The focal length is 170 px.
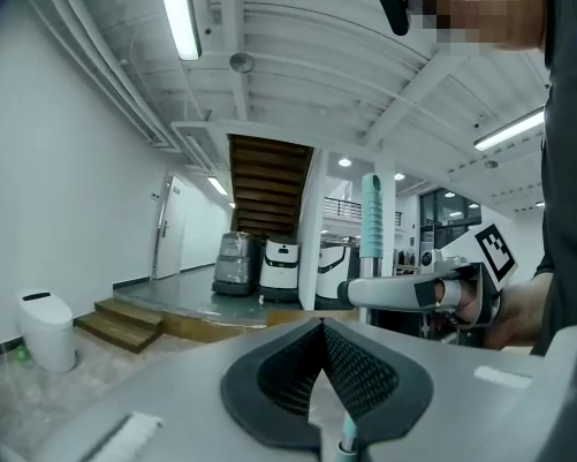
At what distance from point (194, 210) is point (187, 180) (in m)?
0.806

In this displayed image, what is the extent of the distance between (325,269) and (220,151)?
2.486m

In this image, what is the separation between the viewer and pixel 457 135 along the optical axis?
1.419 metres

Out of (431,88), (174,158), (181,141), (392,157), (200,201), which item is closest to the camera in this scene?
(431,88)

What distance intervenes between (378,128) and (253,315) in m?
2.815

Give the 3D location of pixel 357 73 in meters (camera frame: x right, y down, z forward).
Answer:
(0.586, -1.512, 1.212)

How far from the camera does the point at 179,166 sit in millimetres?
3216

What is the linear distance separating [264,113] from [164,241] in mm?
2820

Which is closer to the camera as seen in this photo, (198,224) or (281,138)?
(281,138)

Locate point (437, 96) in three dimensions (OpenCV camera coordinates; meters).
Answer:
(1.446, -1.421, 1.093)

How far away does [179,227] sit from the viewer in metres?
3.551

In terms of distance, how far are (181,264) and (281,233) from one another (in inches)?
95.71

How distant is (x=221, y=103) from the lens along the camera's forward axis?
74.39 inches

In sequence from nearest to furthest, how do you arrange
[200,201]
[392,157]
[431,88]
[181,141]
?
[431,88] → [392,157] → [181,141] → [200,201]

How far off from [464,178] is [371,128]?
80.32 inches

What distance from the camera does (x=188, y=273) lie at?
383.5cm

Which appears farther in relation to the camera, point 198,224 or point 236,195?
point 198,224

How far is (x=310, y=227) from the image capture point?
2.393 metres

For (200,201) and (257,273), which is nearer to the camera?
(257,273)

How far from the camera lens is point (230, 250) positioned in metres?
2.815

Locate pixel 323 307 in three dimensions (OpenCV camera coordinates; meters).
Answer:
(0.426, 0.992, 2.100)

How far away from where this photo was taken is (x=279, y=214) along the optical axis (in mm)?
3587

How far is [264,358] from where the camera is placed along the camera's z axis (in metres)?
0.067
